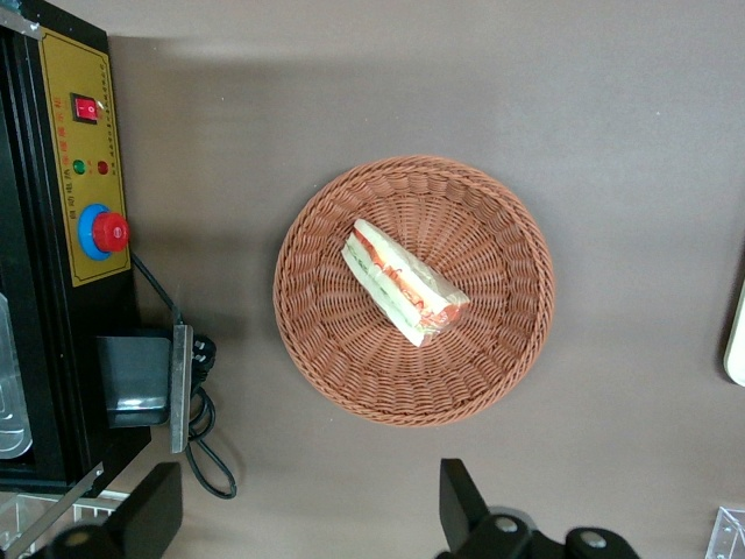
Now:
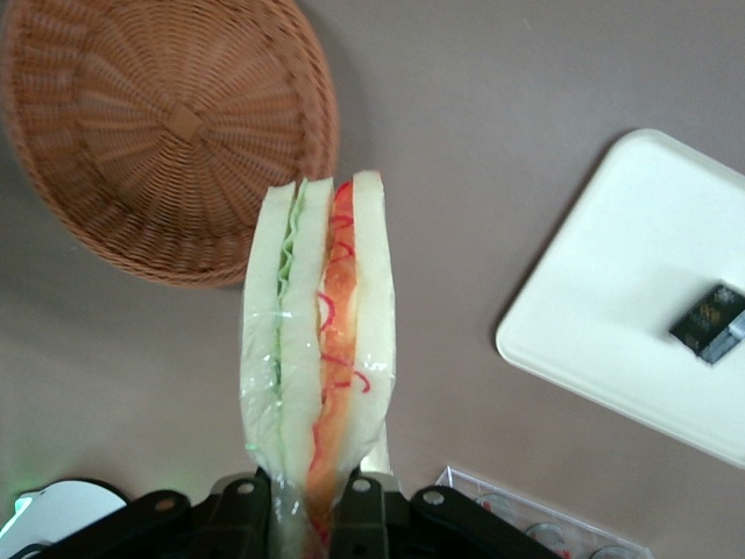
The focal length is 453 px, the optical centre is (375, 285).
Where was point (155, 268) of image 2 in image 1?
[418, 413]
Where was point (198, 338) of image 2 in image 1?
hidden
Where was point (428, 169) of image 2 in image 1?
[612, 248]
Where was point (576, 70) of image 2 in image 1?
[714, 126]
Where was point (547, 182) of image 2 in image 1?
[721, 220]
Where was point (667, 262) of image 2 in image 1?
out of view
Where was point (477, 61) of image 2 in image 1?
[625, 152]
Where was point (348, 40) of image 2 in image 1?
[515, 177]
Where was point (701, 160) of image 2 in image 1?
out of view
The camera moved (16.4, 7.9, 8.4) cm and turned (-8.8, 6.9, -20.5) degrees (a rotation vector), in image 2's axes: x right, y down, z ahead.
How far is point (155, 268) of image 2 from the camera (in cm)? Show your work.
Same point in image 1: (418, 413)
Lens distortion: small
With the camera's turn undone = (418, 413) rotated by (8.8, -6.9, 20.5) degrees = (330, 339)
Disparity in x = 330 - 155 = 175 px
Pixels from centre = 330 - 375 = -45 px
Depth = (focal length * move right - pixels from centre * move ahead) / disparity = (453 * 16.4 - (-45) * 8.4) / 175 = (7429.2 - (-378)) / 175 = 7807.2 / 175 = 44.6 cm
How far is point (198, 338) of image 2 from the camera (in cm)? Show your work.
Same point in image 1: hidden, so can't triangulate
Depth ~ 52.5 cm
